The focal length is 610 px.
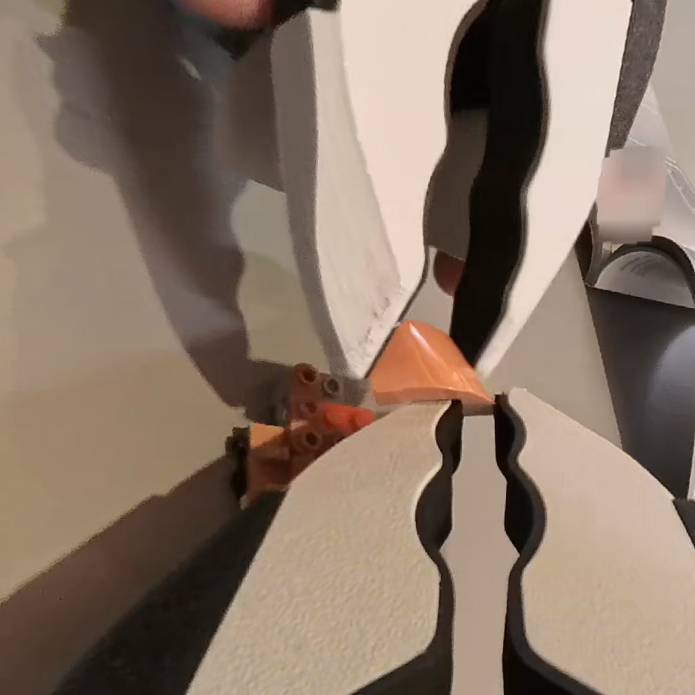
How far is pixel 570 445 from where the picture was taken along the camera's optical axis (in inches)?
3.95

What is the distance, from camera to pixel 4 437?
133mm

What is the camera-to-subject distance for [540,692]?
0.204 ft

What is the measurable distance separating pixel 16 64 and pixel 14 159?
0.026m

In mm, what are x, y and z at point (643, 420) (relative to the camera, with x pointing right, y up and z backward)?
(129, -32, -241)

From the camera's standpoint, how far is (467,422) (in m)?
0.191

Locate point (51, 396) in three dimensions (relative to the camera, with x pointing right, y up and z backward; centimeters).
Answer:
(-5.6, -1.2, -14.0)

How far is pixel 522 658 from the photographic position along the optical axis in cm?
6.4

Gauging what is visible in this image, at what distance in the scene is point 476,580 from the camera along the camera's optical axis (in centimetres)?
16.7

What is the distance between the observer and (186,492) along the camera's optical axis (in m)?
0.142

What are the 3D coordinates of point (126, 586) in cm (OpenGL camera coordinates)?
(-4.2, -4.9, -12.9)

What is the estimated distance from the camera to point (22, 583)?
0.122 meters

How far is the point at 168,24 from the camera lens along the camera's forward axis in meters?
0.199
